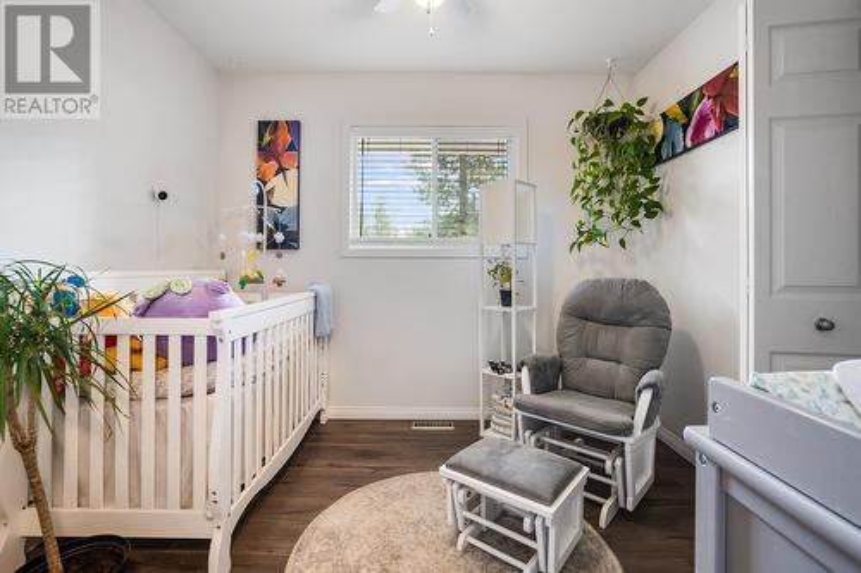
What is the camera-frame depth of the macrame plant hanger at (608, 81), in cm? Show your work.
Edge pixels: (612, 58), (597, 109)
True span parallel to the image plane ≈ 39.1 cm
Span in the image = √((612 - 597)² + (109 - 58)²) = 53 px
Focal length ≈ 380 px
Distance = focal length · true span / span in the image = 380 · 39.1 / 53 = 280.3 cm
